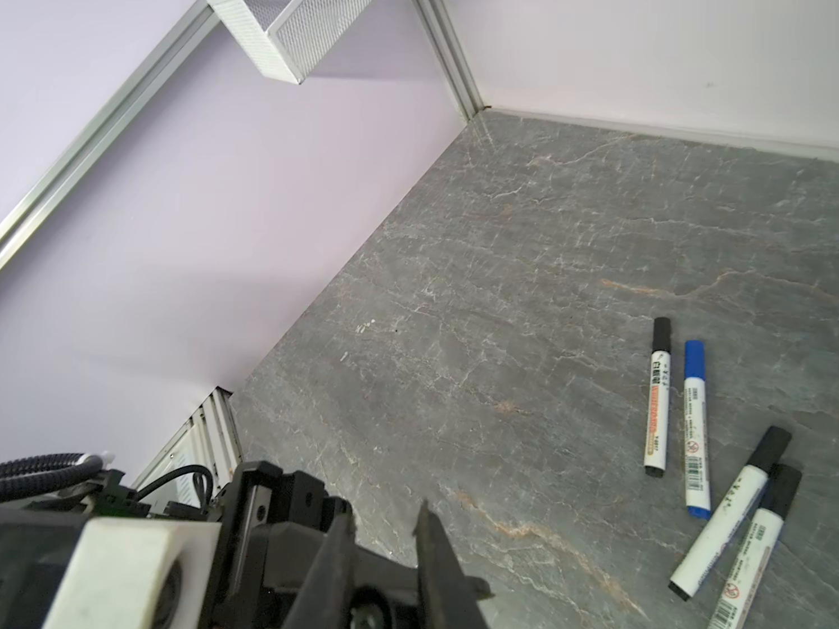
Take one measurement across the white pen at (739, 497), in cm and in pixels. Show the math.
Physical span ≈ 13.8 cm
Endpoints: (677, 594), (784, 430)
Span in the image = √((784 − 677)² + (594 − 430)²) = 196 px
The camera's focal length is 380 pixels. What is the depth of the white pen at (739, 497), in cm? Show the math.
Distance from the camera = focal length × physical span ÷ span in the image = 380 × 13.8 ÷ 196 = 26.8 cm
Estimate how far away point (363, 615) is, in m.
0.080
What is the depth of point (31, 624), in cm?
7.6
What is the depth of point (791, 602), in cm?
24.7
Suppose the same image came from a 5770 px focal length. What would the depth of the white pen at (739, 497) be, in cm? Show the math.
Distance from the camera = focal length × physical span ÷ span in the image = 5770 × 13.8 ÷ 196 = 406.3 cm
